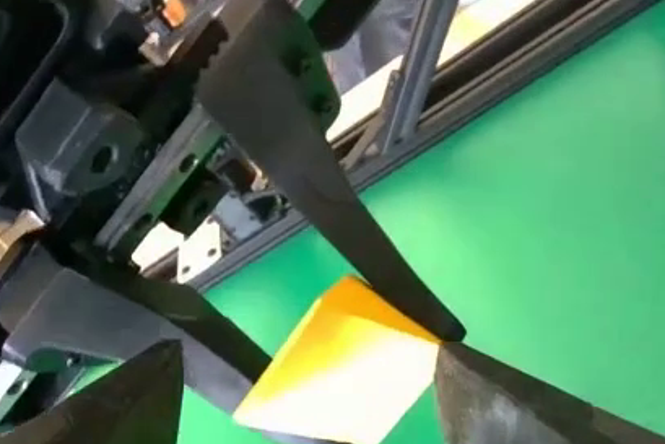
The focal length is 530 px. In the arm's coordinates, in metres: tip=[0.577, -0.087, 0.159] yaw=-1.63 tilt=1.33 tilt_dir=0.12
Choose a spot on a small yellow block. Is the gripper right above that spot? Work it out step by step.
Small yellow block: at (347, 378)
Where the gripper would land: (314, 366)
Offset right in the picture ~ 0.004 m
Offset up in the picture ~ -0.001 m
Picture right, in the arm's axes = (cos(yaw), sin(yaw)) = (cos(-1.63), sin(-1.63)) = (-0.059, -0.998)
Picture up, in the arm's axes = (-sin(yaw), cos(yaw)) = (0.998, -0.059)
Move = offset right * picture right + offset up * picture up = 0.004 * (-0.059, -0.998) + (-0.001) * (0.998, -0.059) = (-0.001, -0.004) m
New position = tip + move = (0.577, -0.087) + (-0.001, -0.004) = (0.576, -0.091) m
Length of the move = sqrt((-0.001)**2 + (-0.004)**2) = 0.004 m
Lined up (within 0.02 m)? 0.004 < 0.02, so yes
